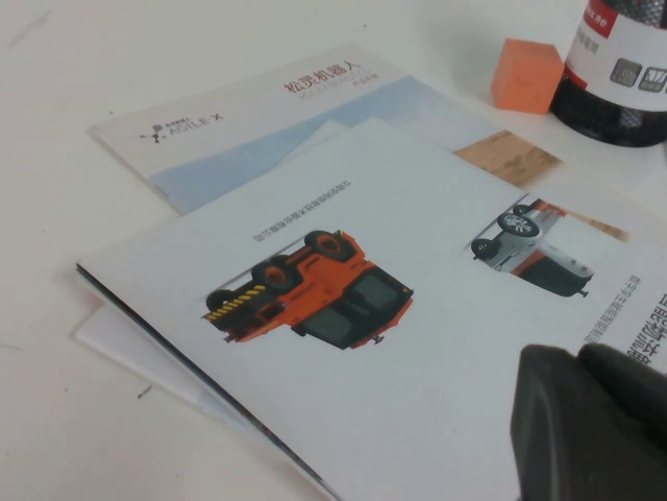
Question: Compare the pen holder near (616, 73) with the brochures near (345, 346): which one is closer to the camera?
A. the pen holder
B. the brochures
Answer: B.

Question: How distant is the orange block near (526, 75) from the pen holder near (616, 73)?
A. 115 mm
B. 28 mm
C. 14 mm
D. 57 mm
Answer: D.

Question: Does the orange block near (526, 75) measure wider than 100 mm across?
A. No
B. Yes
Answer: A.

